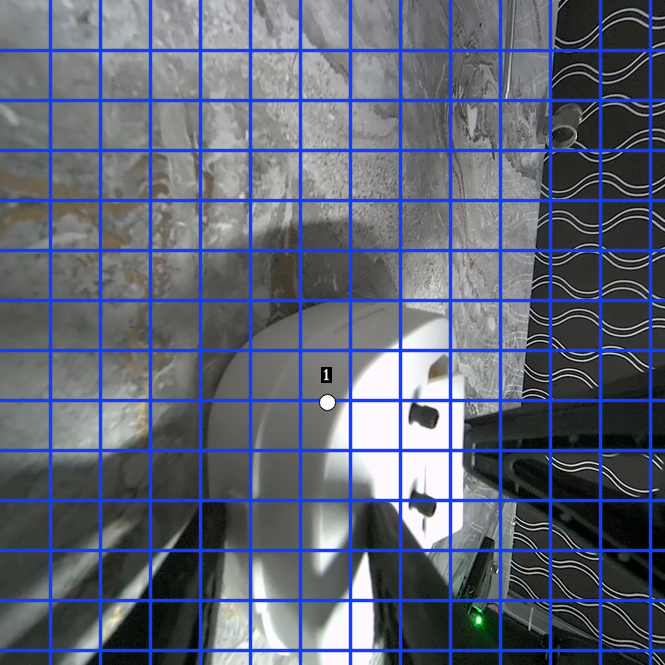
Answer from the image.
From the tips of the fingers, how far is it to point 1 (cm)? Right now, point 1 is 3.6 centimetres from the gripper tips.
